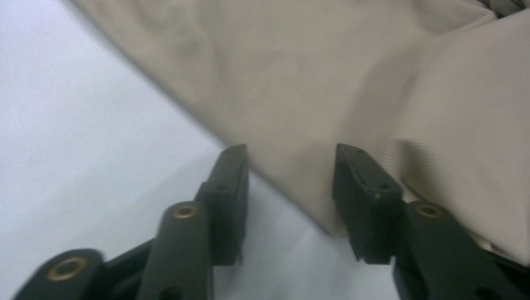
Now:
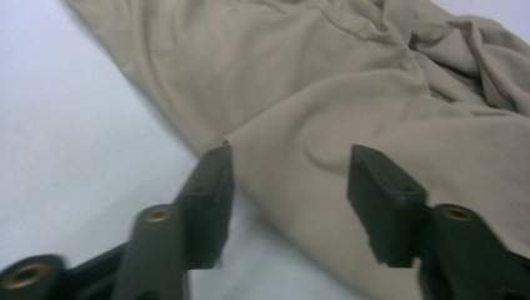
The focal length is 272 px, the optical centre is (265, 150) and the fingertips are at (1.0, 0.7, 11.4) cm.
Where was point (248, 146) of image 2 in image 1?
[188, 45]
